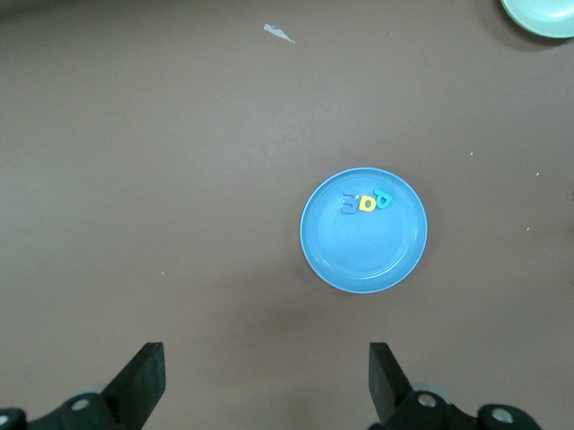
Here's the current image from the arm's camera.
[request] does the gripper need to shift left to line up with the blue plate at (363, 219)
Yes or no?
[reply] No.
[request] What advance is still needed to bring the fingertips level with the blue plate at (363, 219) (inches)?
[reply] 15.5
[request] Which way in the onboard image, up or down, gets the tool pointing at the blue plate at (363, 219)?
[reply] up
